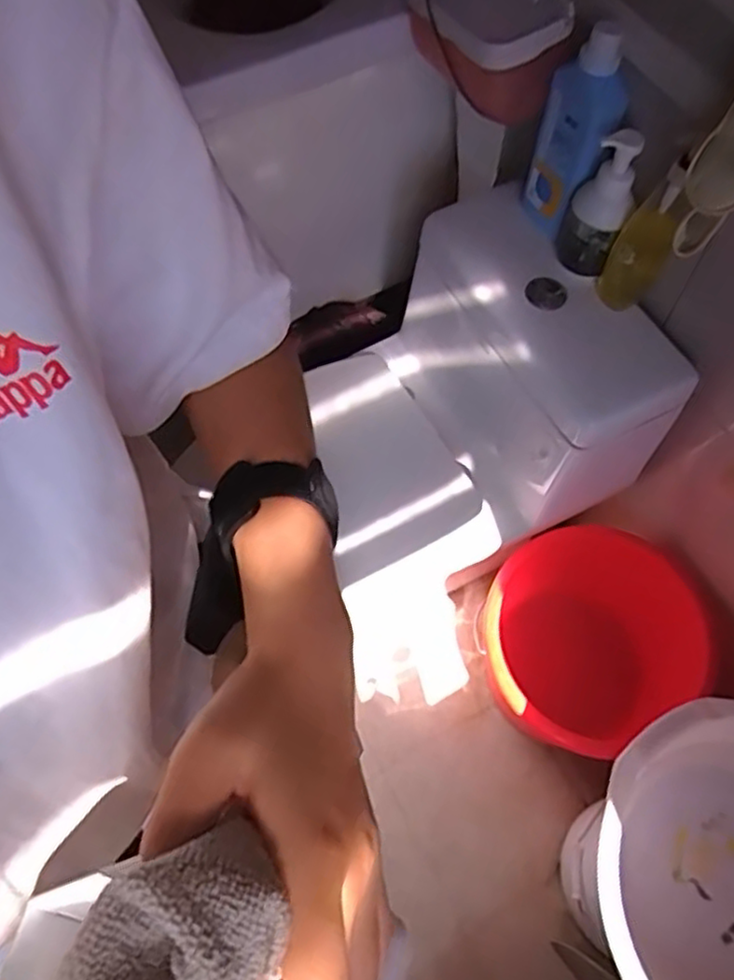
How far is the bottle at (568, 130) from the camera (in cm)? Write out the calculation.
Opposite edges: (614, 23), (544, 233)
Real size ≈ 28.7 cm
Size in pixels = √((614 − 544)² + (233 − 23)²) = 221 px
Focal length ≈ 700 px
Distance from the camera = focal length × real size / size in pixels = 700 × 28.7 / 221 = 90.9 cm
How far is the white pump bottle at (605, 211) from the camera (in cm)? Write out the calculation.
Opposite edges: (638, 131), (568, 270)
Real size ≈ 20.1 cm
Size in pixels = √((638 − 568)² + (270 − 131)²) = 156 px
Distance from the camera = focal length × real size / size in pixels = 700 × 20.1 / 156 = 90.2 cm
